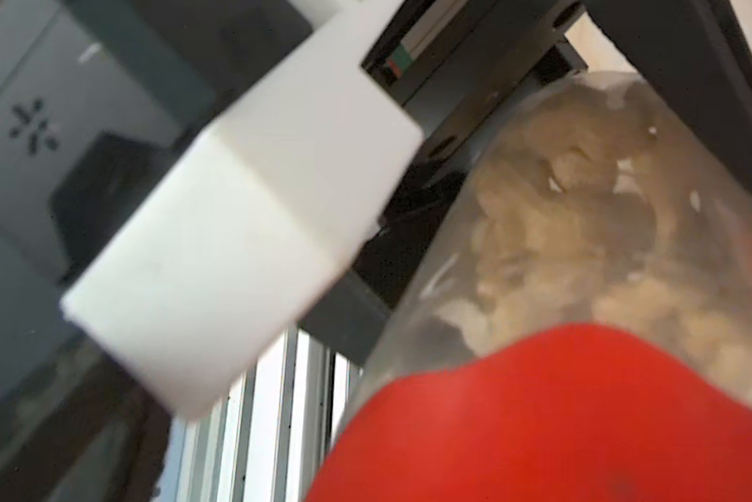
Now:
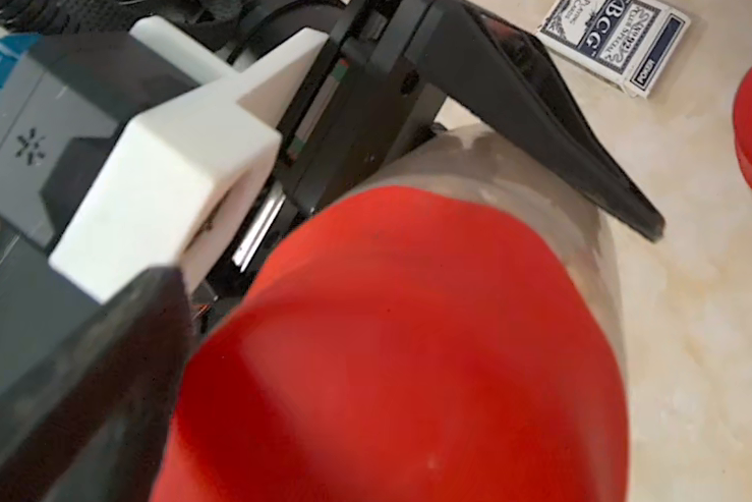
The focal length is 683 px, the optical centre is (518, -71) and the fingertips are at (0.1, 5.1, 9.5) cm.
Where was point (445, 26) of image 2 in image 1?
out of view
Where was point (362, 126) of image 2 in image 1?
[494, 56]
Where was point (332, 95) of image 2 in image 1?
[459, 8]
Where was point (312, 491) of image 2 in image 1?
out of view
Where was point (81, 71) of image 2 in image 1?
[124, 14]
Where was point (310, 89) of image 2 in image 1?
out of view
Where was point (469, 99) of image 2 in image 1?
[641, 56]
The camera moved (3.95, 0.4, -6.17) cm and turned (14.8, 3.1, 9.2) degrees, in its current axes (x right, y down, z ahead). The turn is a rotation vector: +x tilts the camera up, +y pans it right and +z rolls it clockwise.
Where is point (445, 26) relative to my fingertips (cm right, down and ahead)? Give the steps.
In image 1: out of view, so can't triangulate
Estimated depth: about 18.8 cm
Right of the camera: about -2.0 cm
Down from the camera: about 2.5 cm
From the fingertips = (right, down, depth) - fingertips = (-2.0, 2.5, 18.8) - (0.1, 5.1, 9.5) = (-2.1, -2.6, 9.3) cm
Between the fingers? no
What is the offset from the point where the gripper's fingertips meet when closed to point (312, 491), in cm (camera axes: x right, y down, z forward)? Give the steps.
In image 1: out of view, so can't triangulate
Estimated depth: about 8.2 cm
Right of the camera: about -2.5 cm
Down from the camera: about 6.3 cm
From the fingertips = (right, down, depth) - fingertips = (-2.5, 6.3, 8.2) - (0.1, 5.1, 9.5) = (-2.6, 1.2, -1.3) cm
Between the fingers? maybe
